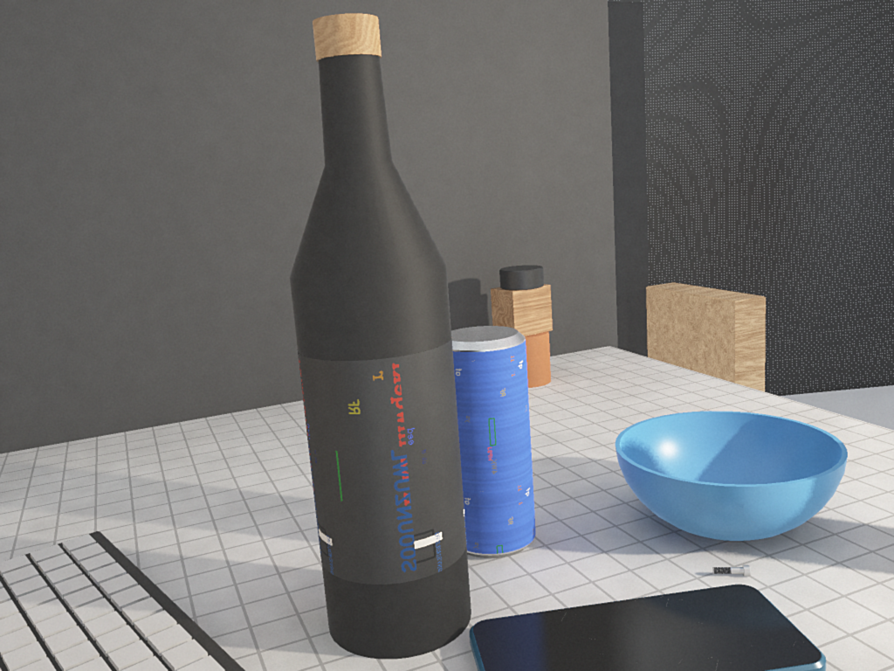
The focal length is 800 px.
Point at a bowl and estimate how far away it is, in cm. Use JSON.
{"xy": [731, 461], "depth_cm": 55.5}
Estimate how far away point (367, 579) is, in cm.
38.3
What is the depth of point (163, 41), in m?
0.752
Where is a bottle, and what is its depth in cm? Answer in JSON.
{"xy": [377, 377], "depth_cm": 36.2}
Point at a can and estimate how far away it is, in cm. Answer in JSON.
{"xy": [494, 439], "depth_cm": 46.4}
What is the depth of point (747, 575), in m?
0.440
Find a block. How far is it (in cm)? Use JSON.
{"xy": [523, 309], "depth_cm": 83.1}
